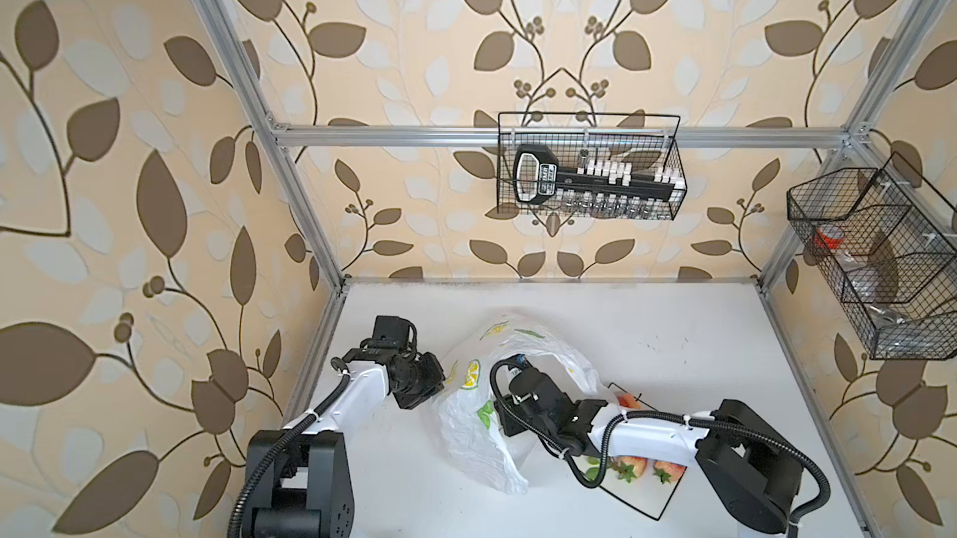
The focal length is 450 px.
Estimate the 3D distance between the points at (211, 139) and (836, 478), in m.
1.33
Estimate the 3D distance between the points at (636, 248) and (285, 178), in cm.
85.8
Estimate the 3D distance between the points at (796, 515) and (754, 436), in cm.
14.1
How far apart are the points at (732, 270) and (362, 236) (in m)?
1.00
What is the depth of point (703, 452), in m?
0.49
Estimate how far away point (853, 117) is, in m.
0.90
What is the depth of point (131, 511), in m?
0.64
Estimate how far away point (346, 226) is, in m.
1.13
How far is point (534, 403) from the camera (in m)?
0.70
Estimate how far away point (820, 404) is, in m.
1.05
